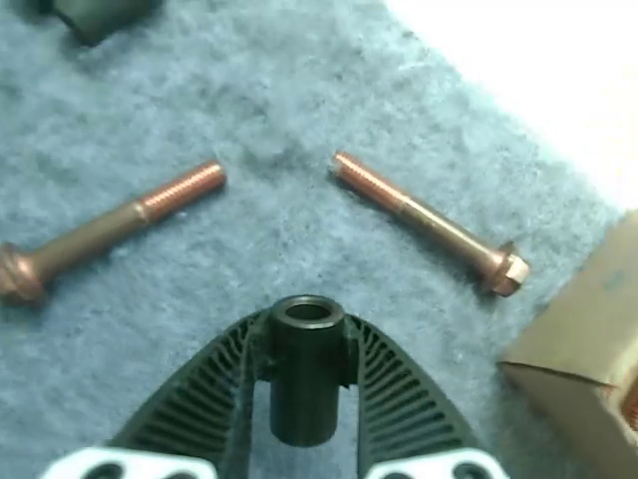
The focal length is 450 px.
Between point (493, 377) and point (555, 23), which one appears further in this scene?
point (555, 23)

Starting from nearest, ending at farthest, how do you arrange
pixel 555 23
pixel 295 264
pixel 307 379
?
pixel 307 379, pixel 295 264, pixel 555 23

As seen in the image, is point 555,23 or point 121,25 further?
point 555,23

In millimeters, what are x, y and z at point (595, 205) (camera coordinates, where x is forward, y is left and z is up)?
(171, -100, 13)

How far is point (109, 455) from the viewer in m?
0.07

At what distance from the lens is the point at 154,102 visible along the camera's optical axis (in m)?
0.15

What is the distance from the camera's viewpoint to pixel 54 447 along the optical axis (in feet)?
0.43

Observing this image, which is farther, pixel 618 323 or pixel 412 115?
pixel 412 115

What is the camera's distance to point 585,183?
0.17 metres

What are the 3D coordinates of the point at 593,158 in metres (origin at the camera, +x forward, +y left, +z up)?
(0.174, -0.101, 0.032)

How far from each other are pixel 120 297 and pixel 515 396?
0.440 feet

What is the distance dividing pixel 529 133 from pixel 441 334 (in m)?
0.08

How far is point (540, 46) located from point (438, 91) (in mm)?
49

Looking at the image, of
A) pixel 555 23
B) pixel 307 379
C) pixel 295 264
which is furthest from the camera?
pixel 555 23

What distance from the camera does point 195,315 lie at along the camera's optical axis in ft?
0.47

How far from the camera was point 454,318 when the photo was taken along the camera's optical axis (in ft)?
0.51

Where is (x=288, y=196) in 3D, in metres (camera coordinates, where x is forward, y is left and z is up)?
(0.155, 0.014, 0.015)

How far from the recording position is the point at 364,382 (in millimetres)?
96

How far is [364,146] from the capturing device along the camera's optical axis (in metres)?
0.16

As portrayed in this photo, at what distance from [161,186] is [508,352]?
127 millimetres

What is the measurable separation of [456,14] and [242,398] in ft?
0.53

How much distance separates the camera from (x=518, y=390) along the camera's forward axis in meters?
0.15
